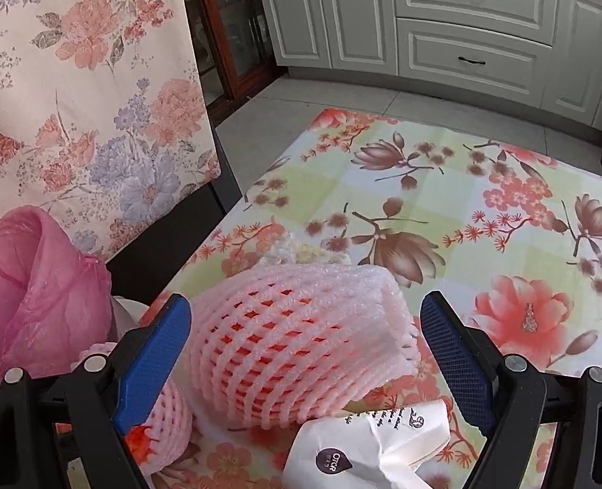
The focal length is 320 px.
- Please report the distance between the lens and the surface at (230, 376). Give it in centimeters.
- roughly 12.4 centimetres
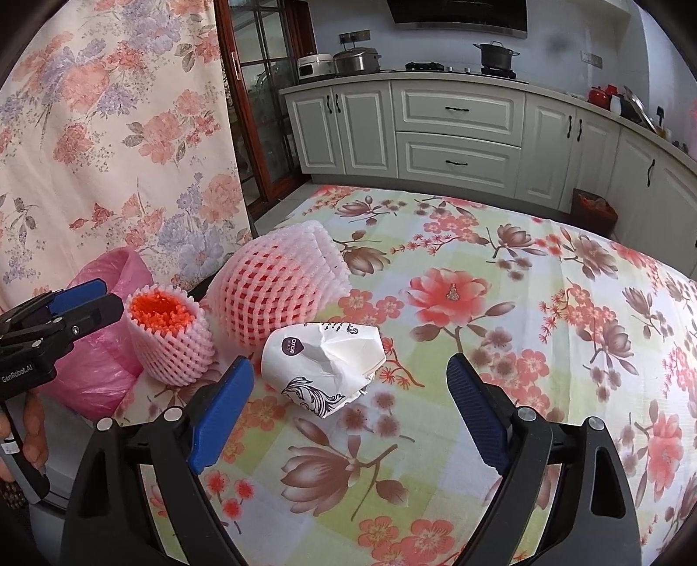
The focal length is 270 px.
- Please report the distance between the lens and the crumpled white paper cup near (324, 364). Give it in centimeters.
- roughly 15.6 centimetres
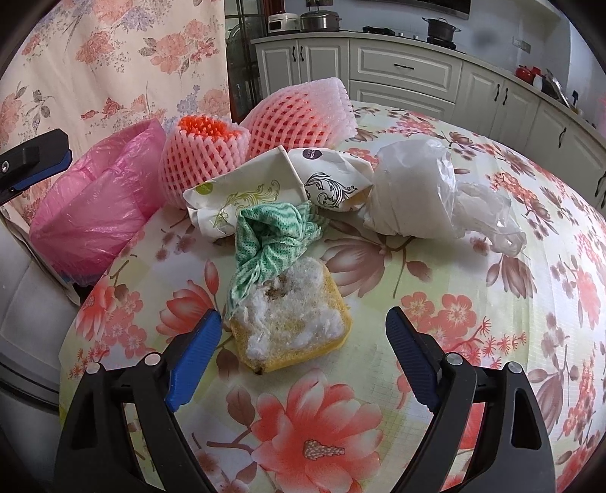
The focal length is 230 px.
- Please report the distance between the lens and the worn yellow sponge near (287, 325). Give it in centimeters.
- roughly 11.6 centimetres
